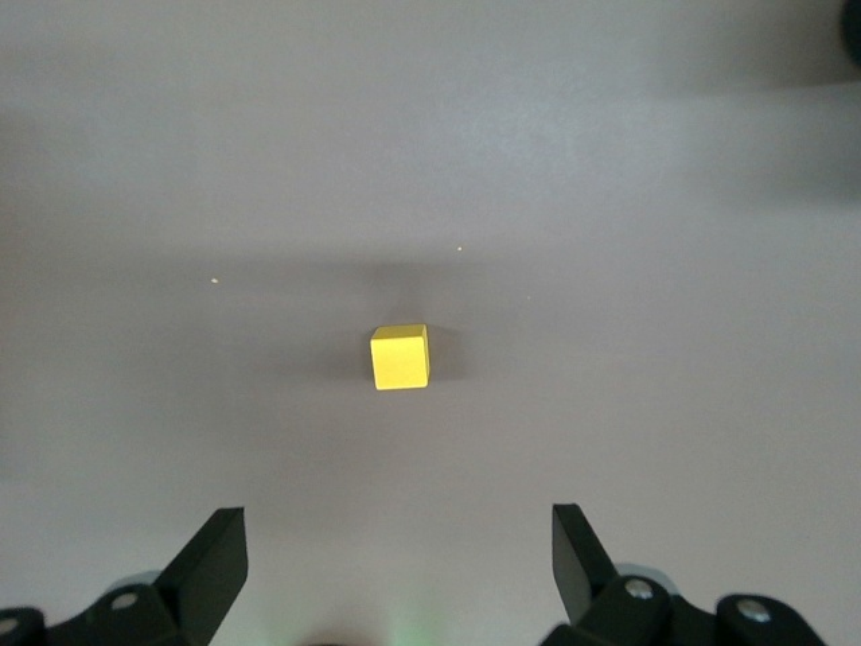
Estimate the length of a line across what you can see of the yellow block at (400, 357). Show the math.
Actual span ≈ 5.2 cm
Edge pixels: (372, 359), (428, 356)
Apparent span = √((428 − 372)² + (359 − 356)²) = 56 px
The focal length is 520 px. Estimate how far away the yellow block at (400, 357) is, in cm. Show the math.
Distance = focal length × actual span ÷ apparent span = 520 × 5.2 ÷ 56 = 48.3 cm
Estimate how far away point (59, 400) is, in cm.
56.0
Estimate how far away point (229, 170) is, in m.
0.489
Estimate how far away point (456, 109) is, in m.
0.465
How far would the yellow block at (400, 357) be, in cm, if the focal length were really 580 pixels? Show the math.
Distance = focal length × actual span ÷ apparent span = 580 × 5.2 ÷ 56 = 53.9 cm
